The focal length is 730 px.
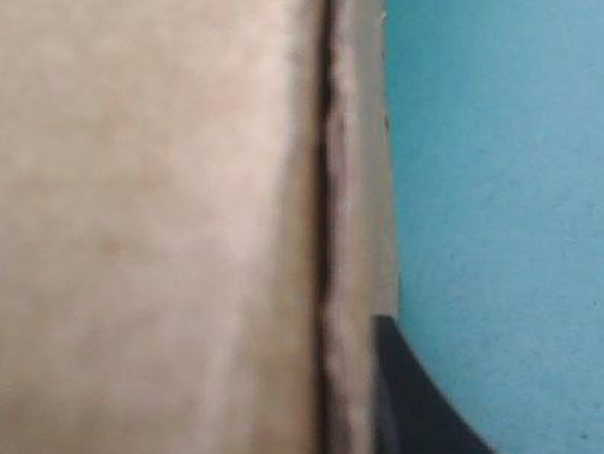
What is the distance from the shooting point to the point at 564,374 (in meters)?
0.215

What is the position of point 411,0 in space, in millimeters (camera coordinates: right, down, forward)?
(42, -86, 275)

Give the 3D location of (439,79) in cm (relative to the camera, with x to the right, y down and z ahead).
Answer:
(4.9, -5.3, 25.9)

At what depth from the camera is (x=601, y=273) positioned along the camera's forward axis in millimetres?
223

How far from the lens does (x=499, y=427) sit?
0.694 ft

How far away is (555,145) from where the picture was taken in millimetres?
242

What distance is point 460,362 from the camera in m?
0.220

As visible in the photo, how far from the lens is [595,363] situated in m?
0.214

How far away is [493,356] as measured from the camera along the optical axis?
219 mm

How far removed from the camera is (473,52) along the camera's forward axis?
0.261 metres

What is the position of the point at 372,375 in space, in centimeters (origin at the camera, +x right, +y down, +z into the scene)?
(0.9, 2.0, 9.9)

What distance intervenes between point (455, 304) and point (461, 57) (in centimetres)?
9.2

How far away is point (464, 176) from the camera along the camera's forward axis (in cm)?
24.2
